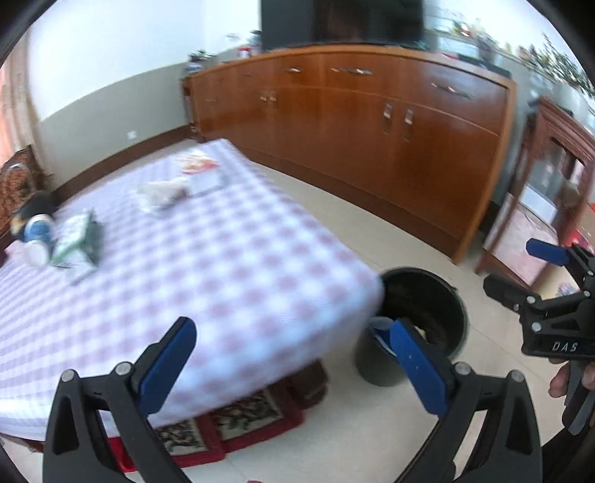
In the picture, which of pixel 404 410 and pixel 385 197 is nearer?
pixel 404 410

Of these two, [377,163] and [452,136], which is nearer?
[452,136]

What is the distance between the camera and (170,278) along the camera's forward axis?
0.632ft

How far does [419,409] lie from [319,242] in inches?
22.19

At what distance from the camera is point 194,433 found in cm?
31.2

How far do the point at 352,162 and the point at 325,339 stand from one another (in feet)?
3.111

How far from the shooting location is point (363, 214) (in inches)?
41.76

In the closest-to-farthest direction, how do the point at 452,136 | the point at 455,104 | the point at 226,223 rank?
the point at 226,223 < the point at 455,104 < the point at 452,136

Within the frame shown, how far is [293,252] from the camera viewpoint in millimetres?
214

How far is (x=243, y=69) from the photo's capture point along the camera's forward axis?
1.130 metres

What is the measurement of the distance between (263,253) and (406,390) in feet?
1.836

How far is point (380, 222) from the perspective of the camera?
3.328 feet

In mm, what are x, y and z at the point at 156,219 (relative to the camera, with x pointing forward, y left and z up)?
(271, 189, 33)

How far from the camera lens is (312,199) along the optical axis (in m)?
1.164

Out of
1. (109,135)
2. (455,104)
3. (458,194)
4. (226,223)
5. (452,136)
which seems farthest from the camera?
(109,135)

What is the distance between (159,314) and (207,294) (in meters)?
0.048

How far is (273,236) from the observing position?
0.766ft

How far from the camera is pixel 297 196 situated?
1187mm

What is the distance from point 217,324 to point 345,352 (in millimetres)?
516

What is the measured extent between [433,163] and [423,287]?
501mm

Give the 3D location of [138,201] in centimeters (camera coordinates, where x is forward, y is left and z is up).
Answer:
(24.1, 20.0, 5.4)

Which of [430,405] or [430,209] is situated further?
[430,209]

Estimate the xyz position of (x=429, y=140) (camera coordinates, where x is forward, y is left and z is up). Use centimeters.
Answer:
(67.6, -47.5, 37.0)
